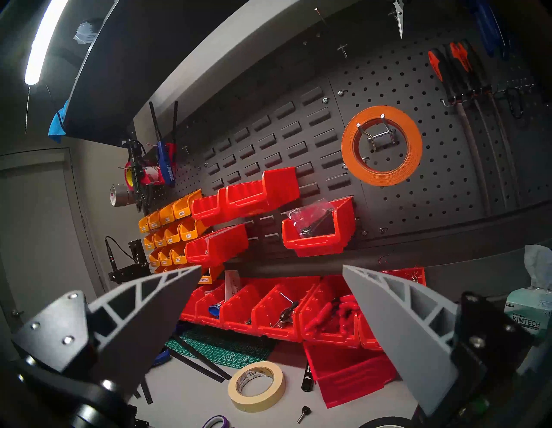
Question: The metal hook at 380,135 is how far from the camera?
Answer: It's about 0.394 meters away.

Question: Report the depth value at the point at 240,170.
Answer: About 0.605 meters from the camera.

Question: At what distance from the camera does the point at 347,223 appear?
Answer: Close to 0.374 meters.

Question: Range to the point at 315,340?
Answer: Estimated at 0.345 meters.

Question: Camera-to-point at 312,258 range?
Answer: Roughly 0.537 meters.

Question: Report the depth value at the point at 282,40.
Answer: Somewhere near 0.568 meters.

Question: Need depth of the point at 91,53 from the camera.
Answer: Estimated at 0.433 meters.

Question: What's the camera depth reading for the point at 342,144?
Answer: Its depth is about 0.319 meters.

